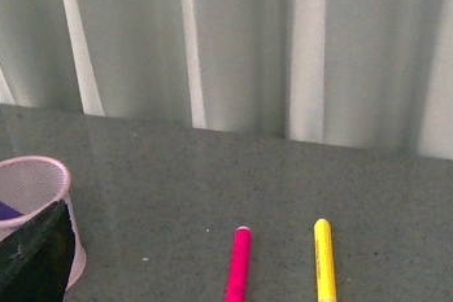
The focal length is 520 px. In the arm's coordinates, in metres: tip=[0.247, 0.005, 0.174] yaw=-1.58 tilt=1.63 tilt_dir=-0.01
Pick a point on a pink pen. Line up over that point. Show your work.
Pink pen: at (238, 275)
Spot straight below the gripper: below the image
Error right in the image: about -0.013 m
Error up in the image: about 0.258 m
Image right, in the arm's axes = (cos(yaw), sin(yaw)) = (cos(-1.58), sin(-1.58)) = (-0.009, -1.000)
Image up, in the arm's axes = (-sin(yaw), cos(yaw)) = (1.000, -0.009)
Move = error right * image right + error up * image up = -0.013 * (-0.009, -1.000) + 0.258 * (1.000, -0.009) = (0.258, 0.011) m
Target = tip + move = (0.247, 0.005) + (0.258, 0.011) = (0.505, 0.016) m
Length of the move = sqrt(0.258^2 + 0.011^2) = 0.258 m
Lined up to begin with (within 0.02 m)? 0.258 >= 0.02, so no
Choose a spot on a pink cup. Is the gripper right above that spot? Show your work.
Pink cup: at (30, 182)
Spot straight below the gripper: below the image
Error right in the image: about -0.205 m
Error up in the image: about 0.315 m
Image right, in the arm's axes = (cos(yaw), sin(yaw)) = (cos(-1.58), sin(-1.58)) = (-0.009, -1.000)
Image up, in the arm's axes = (-sin(yaw), cos(yaw)) = (1.000, -0.009)
Move = error right * image right + error up * image up = -0.205 * (-0.009, -1.000) + 0.315 * (1.000, -0.009) = (0.317, 0.202) m
Target = tip + move = (0.247, 0.005) + (0.317, 0.202) = (0.564, 0.207) m
Length of the move = sqrt(0.317^2 + 0.202^2) = 0.376 m
Lined up (within 0.02 m)? 0.376 >= 0.02, so no
